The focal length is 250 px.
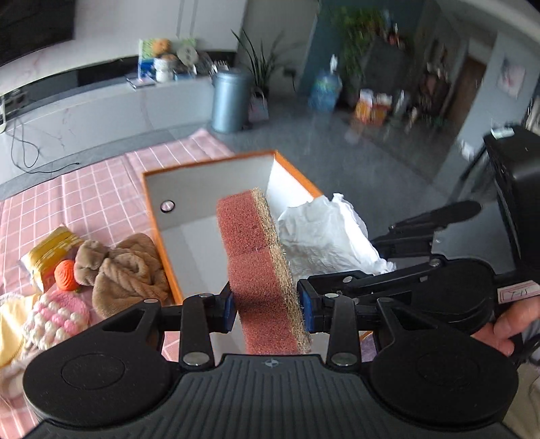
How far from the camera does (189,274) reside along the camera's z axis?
1.104 ft

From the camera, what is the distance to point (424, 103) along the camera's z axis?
12.171ft

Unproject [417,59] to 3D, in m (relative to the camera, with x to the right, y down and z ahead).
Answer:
(2.371, -2.708, 2.921)

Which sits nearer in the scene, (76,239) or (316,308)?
(316,308)

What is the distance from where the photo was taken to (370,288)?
0.460 ft

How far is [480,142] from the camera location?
2839mm

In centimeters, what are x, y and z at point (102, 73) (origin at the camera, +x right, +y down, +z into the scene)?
(-108.0, -97.4, 111.5)

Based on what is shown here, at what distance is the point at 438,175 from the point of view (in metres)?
1.92

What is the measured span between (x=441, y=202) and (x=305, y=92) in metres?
1.67

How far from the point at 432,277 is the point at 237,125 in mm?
1635

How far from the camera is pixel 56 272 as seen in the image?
0.24m

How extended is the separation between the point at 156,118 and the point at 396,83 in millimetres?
2862

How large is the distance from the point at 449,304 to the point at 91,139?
166.3 cm

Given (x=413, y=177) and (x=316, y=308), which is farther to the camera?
(x=413, y=177)

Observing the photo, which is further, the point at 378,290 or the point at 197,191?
the point at 197,191

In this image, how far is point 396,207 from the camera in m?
1.36

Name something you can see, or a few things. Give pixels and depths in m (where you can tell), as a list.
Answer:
- brown plush towel [125,270]: 0.255 m
- orange ball [66,275]: 0.241 m
- red-brown sponge [260,267]: 0.136 m
- yellow packet [47,252]
- orange-rimmed storage box [154,216]: 0.243 m
- pink checked cloth [84,189]: 0.405 m

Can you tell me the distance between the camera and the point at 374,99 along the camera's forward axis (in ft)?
7.48
